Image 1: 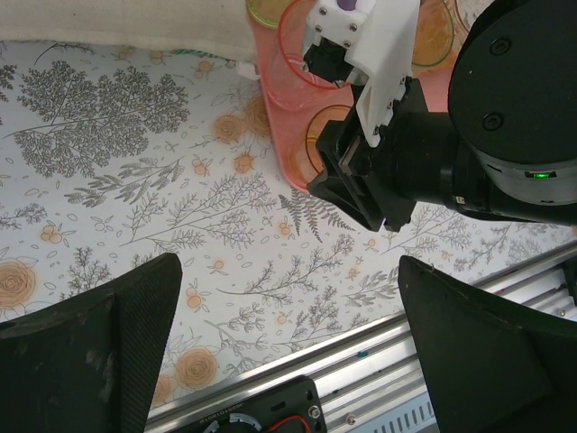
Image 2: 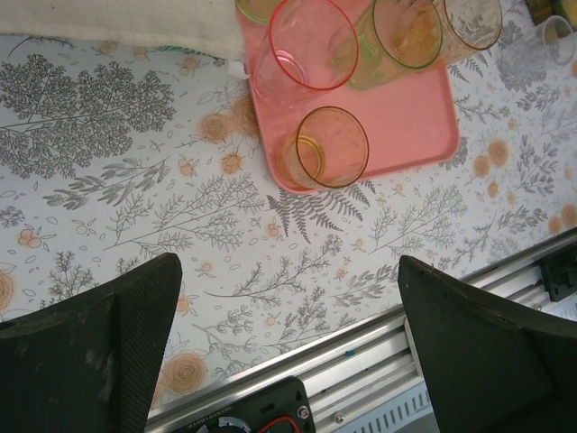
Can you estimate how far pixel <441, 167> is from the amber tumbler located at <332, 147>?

Approx. 17 cm.

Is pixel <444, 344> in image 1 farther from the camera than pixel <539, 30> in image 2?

No.

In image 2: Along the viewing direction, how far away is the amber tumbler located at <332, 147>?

Approx. 39 cm.

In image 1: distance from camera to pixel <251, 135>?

Approx. 37 cm.

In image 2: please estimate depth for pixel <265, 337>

Approx. 37 cm.

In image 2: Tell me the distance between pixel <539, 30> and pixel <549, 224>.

Approx. 29 cm.

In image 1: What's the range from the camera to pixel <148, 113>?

Approx. 34 cm.

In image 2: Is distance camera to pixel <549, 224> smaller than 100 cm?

Yes.

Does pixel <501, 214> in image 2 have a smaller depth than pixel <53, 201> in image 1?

No.

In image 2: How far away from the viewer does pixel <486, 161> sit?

Approx. 49 cm.

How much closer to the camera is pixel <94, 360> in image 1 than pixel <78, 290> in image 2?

23 cm.

